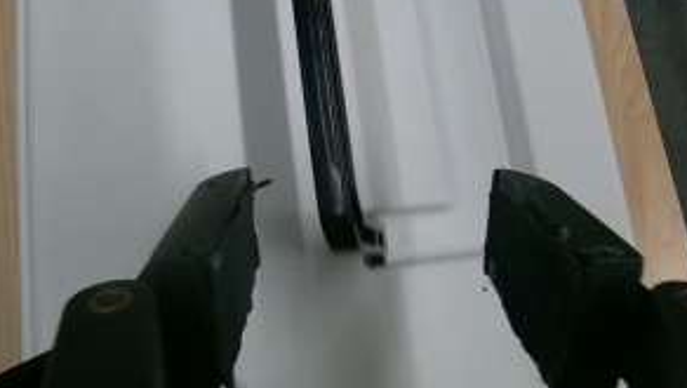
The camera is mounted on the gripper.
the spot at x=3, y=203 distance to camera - 10in
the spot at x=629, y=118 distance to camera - 14in
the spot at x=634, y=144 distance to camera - 14in
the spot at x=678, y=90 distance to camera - 48in
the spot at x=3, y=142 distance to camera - 10in
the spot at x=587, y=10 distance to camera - 14in
